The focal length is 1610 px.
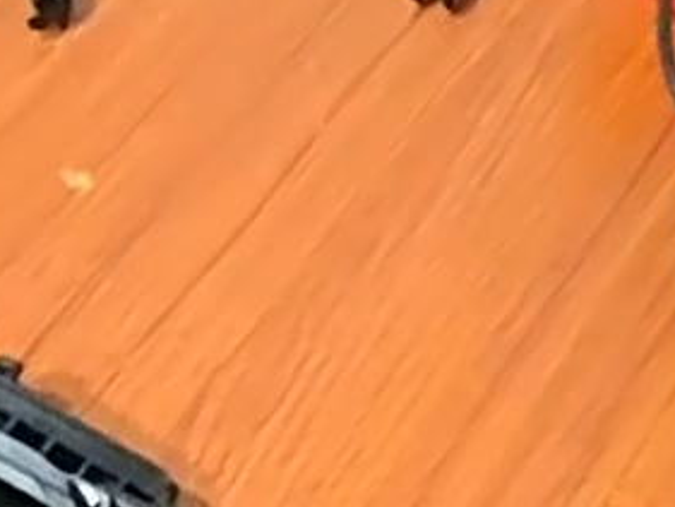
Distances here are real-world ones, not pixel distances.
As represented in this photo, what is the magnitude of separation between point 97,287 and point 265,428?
0.063 m

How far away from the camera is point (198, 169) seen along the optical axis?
43.1 centimetres

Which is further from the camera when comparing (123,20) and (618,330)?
(123,20)

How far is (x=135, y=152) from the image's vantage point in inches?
17.15

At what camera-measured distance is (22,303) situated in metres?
0.406

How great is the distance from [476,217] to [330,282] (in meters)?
0.043

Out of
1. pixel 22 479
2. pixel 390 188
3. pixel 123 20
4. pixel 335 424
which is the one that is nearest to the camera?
pixel 22 479

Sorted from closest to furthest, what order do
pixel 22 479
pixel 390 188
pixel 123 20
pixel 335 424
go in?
pixel 22 479 → pixel 335 424 → pixel 390 188 → pixel 123 20

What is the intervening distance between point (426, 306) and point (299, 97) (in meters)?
0.081

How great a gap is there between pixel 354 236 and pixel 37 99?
10.0 centimetres

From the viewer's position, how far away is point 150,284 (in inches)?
15.99

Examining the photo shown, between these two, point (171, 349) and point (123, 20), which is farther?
point (123, 20)

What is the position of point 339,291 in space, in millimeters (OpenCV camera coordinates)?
(1, 10, 402)

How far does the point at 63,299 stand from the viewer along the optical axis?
405 millimetres

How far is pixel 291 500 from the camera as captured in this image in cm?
36.0

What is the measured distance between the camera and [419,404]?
37.9cm

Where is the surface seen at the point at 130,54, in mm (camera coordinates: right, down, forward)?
(-57, -56, 461)

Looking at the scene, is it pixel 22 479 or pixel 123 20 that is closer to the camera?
pixel 22 479

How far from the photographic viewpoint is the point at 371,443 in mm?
371

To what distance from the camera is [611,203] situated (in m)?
0.414

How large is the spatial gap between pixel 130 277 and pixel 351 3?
114 mm

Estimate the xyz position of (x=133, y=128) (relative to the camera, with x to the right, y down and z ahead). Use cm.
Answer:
(-5.5, -3.3, 44.1)
